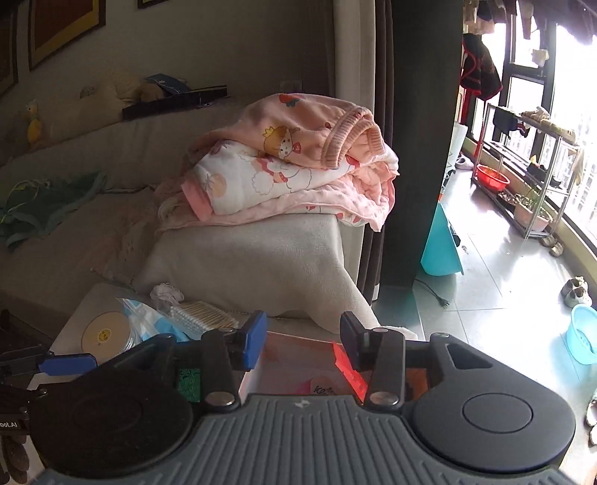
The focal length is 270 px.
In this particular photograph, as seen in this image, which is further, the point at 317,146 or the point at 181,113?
the point at 181,113

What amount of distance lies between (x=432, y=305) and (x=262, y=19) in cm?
132.9

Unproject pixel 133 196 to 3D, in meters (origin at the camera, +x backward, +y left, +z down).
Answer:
(-0.871, 0.612, -0.202)

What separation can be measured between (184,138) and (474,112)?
122.06 inches

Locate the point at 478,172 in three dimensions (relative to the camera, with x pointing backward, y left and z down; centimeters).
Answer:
(-200.5, -154.9, -68.4)

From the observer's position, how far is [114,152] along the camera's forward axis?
0.865 m

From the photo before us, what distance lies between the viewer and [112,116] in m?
0.790

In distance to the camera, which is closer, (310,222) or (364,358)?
(364,358)

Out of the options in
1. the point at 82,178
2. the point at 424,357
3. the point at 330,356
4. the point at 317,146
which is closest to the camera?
the point at 424,357

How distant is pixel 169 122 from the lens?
810 mm

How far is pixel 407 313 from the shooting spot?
1023mm

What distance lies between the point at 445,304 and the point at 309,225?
0.975m

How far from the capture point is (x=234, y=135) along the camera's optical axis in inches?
13.21

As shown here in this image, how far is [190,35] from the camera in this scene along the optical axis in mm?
795

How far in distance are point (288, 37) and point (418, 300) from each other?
116.6cm

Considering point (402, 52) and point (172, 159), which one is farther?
point (172, 159)

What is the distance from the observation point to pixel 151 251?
1.163 feet

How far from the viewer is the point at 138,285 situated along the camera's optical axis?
386mm

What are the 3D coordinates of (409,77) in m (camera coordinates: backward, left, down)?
(-0.592, -0.287, -0.460)

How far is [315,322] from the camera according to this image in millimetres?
386

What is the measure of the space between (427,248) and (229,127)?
0.959 metres

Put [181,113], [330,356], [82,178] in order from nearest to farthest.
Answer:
[330,356] < [181,113] < [82,178]

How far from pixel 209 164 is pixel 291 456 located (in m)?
0.326
